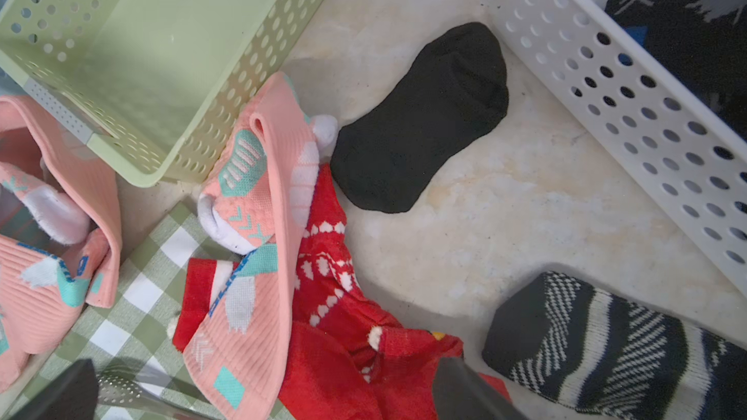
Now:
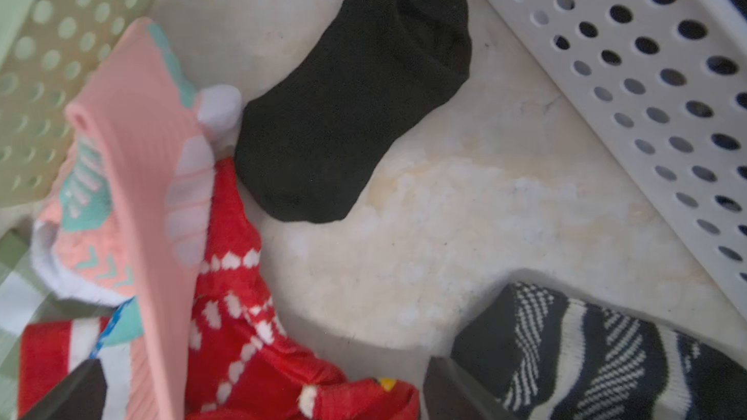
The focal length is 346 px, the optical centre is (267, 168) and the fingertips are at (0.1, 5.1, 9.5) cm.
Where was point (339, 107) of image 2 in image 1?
[407, 132]
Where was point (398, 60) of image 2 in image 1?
[451, 102]
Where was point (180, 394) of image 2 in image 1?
[291, 309]
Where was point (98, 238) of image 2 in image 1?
[244, 202]
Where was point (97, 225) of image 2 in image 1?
[244, 193]
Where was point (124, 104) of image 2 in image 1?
[276, 117]
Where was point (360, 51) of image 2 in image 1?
[424, 96]
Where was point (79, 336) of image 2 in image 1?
[220, 270]
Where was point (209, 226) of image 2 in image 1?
[312, 205]
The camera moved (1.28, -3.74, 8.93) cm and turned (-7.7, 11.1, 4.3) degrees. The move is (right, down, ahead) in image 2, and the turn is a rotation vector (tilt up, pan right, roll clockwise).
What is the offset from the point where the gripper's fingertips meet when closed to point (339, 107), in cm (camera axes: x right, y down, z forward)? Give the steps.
Same point in image 1: (407, 132)
Lens distortion: small
With the camera's turn undone = (407, 132) rotated by (7.7, -11.1, -4.3) degrees = (332, 80)
Parallax in y = 80 − 107 = -27 px
Pixels from centre = 80 − 168 = -88 px
Depth = (focal length × move down − pixels from centre × move ahead) ÷ parallax = (346 × (-3.74) − (-88) × 8.93) ÷ (-27) = (-1294.04 − (-785.84)) ÷ (-27) = -508.2 ÷ (-27) = 18.8 cm
Right of the camera ≈ 3.9 cm
Down from the camera ≈ -3.1 cm
Offset = (right, down, depth) − fingertips = (3.9, -3.1, 18.8) − (0.1, 5.1, 9.5) = (3.8, -8.2, 9.3) cm
If I closed now, would that point be between the fingertips? no
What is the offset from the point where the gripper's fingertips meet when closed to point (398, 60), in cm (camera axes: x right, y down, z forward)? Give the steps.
Same point in image 1: (451, 102)
Lens distortion: small
With the camera's turn undone = (451, 102) rotated by (7.7, -11.1, -4.3) degrees = (370, 49)
Parallax in x = 370 − 398 = -28 px
Pixels from centre = 370 − 267 = 103 px
Depth = (focal length × move right − pixels from centre × move ahead) ÷ parallax = (346 × 1.28 − 103 × 8.93) ÷ (-28) = (442.88 − 919.79) ÷ (-28) = -476.91 ÷ (-28) = 17.0 cm
Right of the camera ≈ 6.4 cm
Down from the camera ≈ -5.0 cm
Offset = (right, down, depth) − fingertips = (6.4, -5.0, 17.0) − (0.1, 5.1, 9.5) = (6.3, -10.1, 7.5) cm
If I closed now, would that point be between the fingertips? no
